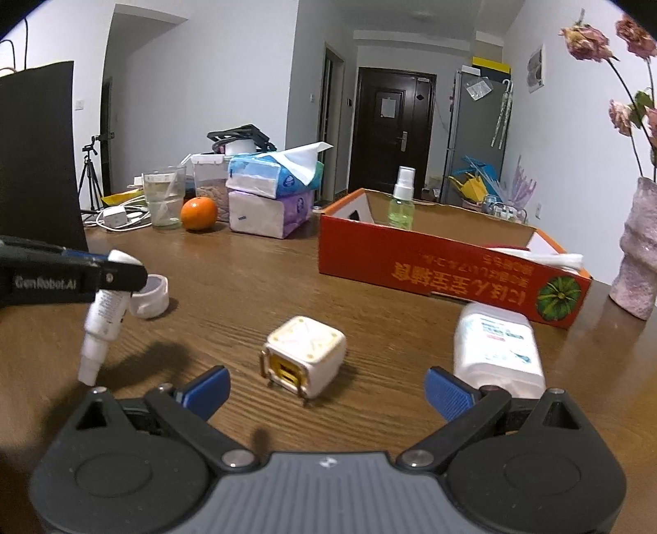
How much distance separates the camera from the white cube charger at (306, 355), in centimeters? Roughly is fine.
18
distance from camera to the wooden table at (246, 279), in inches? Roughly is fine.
13
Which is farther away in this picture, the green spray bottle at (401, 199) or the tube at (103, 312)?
green spray bottle
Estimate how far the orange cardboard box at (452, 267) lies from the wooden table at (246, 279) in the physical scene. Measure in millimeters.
225
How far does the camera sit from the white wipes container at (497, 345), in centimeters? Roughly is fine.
19
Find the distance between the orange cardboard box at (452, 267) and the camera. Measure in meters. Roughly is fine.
0.31
